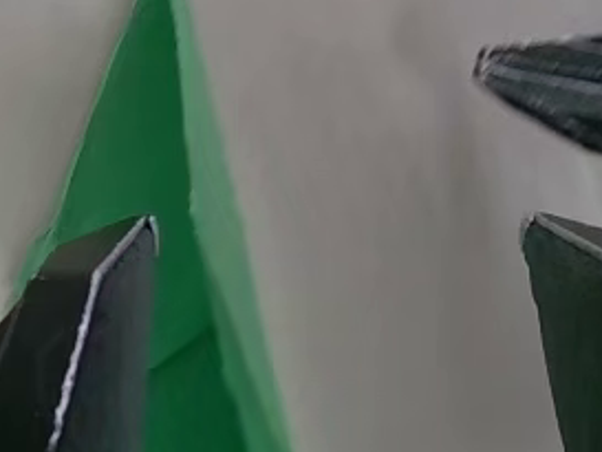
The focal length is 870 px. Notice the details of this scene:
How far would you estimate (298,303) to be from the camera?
0.635 feet

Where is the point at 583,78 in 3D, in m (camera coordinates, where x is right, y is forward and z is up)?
(0.068, 0.210, 0.036)

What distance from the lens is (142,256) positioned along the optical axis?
0.297ft

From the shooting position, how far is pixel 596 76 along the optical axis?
21.0 cm

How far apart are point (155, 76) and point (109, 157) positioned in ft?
0.063

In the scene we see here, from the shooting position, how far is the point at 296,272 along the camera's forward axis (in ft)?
0.633

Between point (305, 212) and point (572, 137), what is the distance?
7.1 cm

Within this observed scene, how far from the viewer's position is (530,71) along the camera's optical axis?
209 mm

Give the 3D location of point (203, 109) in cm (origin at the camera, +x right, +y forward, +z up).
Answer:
(-1.9, 17.1, 2.3)

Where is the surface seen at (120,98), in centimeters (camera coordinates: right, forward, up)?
(-3.3, 15.6, 2.3)

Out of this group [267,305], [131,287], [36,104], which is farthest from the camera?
[267,305]

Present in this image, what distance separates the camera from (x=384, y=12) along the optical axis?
0.219 meters

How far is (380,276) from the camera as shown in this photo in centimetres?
21.7

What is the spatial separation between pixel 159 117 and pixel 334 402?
8.0 centimetres

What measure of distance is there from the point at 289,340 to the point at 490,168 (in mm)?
98

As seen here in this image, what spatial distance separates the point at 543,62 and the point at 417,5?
0.040m

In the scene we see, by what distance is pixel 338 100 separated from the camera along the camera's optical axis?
0.672ft

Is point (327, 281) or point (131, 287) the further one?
point (327, 281)

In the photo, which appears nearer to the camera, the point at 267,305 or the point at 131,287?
the point at 131,287

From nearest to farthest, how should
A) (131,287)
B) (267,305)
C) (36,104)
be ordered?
1. (131,287)
2. (36,104)
3. (267,305)

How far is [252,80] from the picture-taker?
0.182 metres
